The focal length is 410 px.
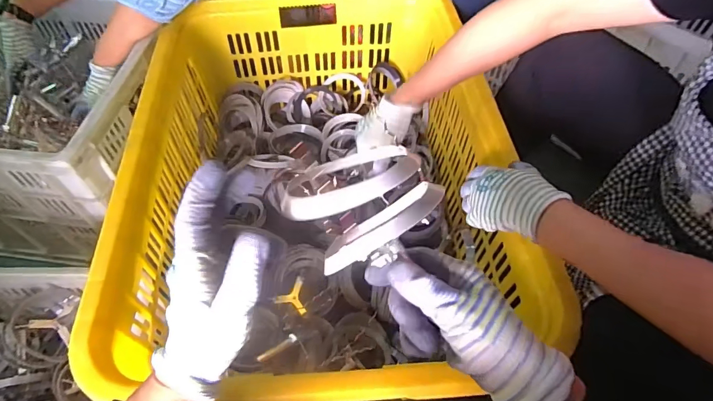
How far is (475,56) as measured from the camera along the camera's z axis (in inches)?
23.35

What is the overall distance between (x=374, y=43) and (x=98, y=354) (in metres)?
0.862

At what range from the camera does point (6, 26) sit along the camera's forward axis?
805mm

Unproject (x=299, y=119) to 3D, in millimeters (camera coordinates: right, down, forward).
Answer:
(-157, -216, 1098)

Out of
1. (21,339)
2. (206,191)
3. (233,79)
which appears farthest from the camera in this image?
(233,79)

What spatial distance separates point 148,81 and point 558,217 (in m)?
0.686

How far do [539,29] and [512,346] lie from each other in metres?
0.469

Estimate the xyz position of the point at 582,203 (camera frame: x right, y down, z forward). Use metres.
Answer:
(0.397, 0.007, 0.758)

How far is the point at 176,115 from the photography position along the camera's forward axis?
79.6cm

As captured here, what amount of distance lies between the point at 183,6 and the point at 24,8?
0.368 metres

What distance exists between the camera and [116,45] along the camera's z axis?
782 millimetres

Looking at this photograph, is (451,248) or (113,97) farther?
(451,248)

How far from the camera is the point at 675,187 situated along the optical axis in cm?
60.3

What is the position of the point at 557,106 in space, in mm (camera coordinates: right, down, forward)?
(336, -157, 731)

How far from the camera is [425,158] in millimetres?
960

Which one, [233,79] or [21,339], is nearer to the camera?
[21,339]

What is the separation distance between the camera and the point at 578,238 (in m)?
0.452

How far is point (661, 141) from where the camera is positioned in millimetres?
669

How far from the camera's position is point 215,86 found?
98.1 cm

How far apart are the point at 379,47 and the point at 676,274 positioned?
0.799 metres

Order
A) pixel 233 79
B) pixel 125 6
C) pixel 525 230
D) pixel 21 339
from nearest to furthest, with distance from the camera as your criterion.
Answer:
1. pixel 525 230
2. pixel 21 339
3. pixel 125 6
4. pixel 233 79

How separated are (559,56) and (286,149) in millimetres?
580
